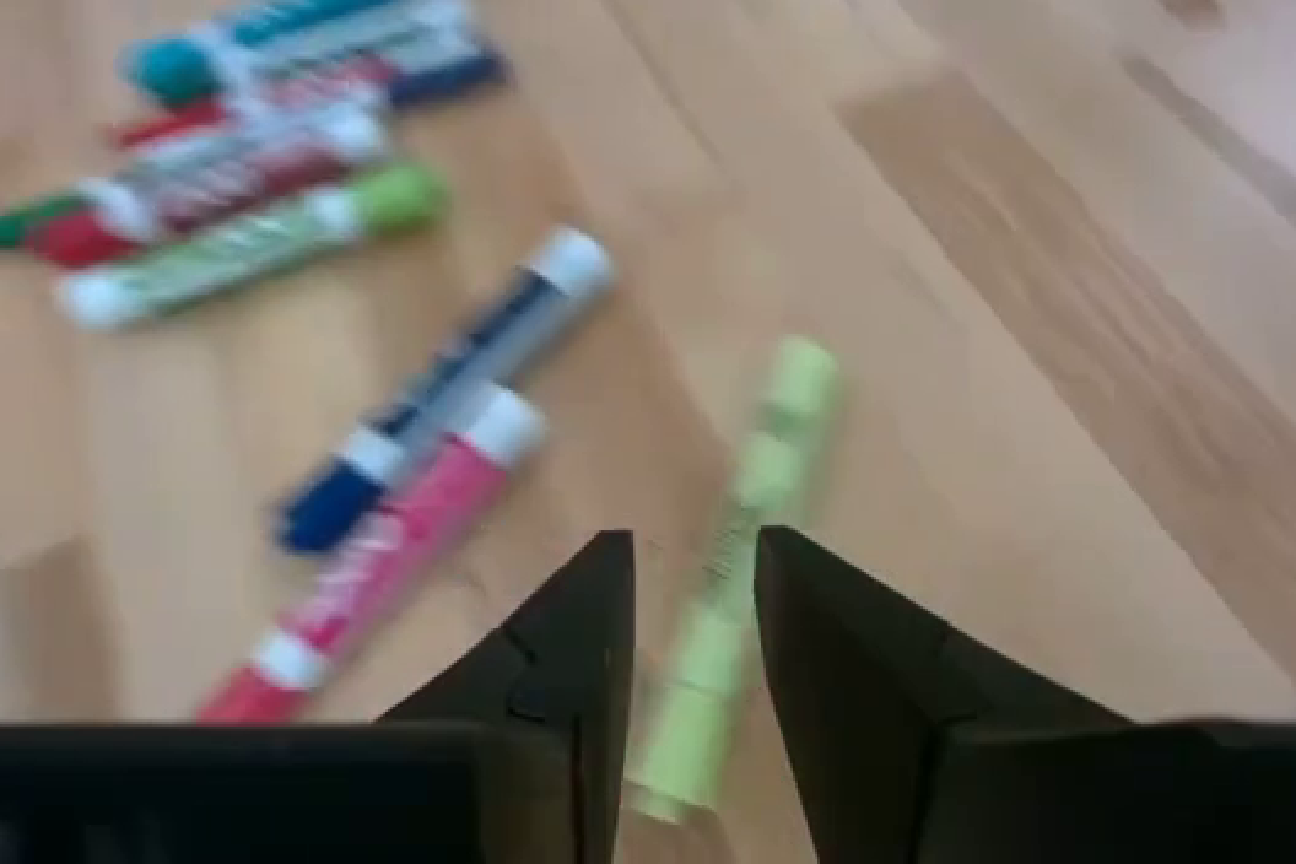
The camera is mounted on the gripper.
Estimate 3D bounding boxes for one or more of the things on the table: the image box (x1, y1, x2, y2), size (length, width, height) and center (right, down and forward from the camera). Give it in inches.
1. teal marker: [56, 164, 447, 329], [4.8, 0.7, 0.7], [-4.9, -2.3, 10.0] in

